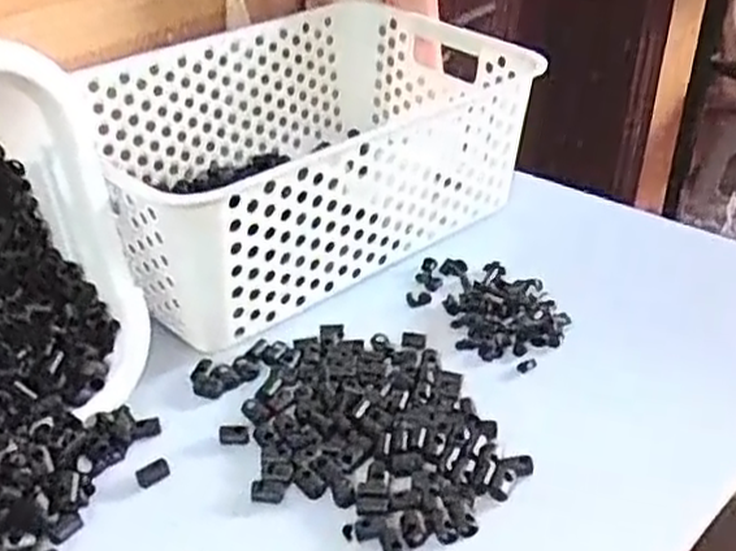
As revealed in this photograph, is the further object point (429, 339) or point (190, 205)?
point (429, 339)

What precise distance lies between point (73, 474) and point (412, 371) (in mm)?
182

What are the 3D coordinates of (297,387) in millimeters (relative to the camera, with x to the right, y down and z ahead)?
(-38, 61, 476)

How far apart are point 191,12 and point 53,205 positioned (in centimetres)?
27.2

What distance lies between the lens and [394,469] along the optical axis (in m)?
0.429

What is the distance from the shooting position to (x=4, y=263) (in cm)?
43.6

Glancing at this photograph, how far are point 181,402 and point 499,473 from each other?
0.172 metres

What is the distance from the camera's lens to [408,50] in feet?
2.208

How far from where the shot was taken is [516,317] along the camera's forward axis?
20.59 inches

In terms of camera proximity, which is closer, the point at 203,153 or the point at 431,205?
the point at 431,205

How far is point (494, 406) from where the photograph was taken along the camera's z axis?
1.542 ft

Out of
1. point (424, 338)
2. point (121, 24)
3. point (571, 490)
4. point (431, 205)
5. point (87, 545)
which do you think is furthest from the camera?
point (121, 24)

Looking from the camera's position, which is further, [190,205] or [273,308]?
[273,308]

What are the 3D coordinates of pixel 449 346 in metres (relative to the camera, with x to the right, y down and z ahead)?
(0.048, 0.041, 0.512)

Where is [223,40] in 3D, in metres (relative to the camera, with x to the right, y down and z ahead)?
(-0.104, -0.169, 0.628)

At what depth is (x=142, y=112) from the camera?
604 millimetres

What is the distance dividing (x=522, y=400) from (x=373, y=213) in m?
0.144

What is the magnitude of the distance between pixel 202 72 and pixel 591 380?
0.342 m

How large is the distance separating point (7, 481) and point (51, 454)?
25 mm

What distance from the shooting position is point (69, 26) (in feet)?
2.006

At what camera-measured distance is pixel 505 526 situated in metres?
0.404

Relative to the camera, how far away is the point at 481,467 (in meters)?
0.426

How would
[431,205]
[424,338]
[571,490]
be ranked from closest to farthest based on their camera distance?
[571,490] → [424,338] → [431,205]
